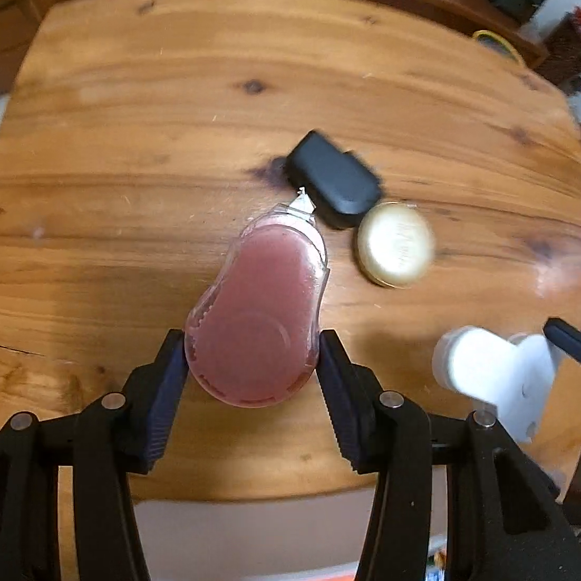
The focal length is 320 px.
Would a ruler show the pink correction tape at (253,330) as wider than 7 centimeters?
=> No.
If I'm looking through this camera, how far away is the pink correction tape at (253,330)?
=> 0.105 meters.
